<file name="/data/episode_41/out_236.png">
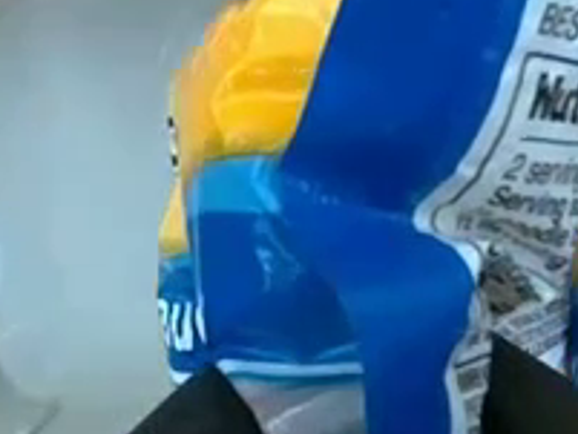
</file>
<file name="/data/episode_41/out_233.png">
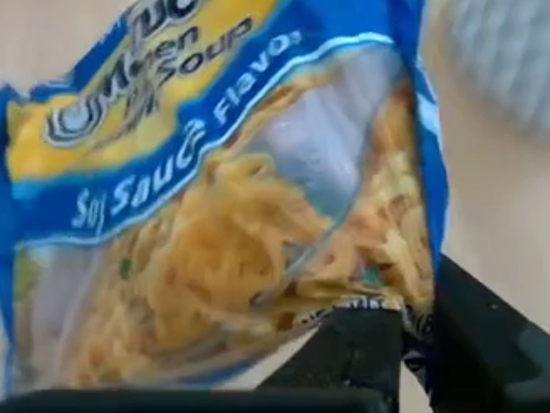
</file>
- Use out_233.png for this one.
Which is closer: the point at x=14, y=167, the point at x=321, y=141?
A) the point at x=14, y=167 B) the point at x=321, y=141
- B)
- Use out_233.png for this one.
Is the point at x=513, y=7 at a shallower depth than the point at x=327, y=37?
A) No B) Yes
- A)
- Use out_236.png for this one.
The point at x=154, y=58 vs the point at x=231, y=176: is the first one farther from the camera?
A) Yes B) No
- A)
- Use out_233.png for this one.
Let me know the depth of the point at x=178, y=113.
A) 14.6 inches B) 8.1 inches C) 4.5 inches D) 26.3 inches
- C)
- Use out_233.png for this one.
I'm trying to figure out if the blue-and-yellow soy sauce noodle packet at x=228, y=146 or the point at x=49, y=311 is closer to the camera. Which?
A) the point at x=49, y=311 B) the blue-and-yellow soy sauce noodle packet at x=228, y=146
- B)
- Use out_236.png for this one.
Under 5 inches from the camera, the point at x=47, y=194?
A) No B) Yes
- A)
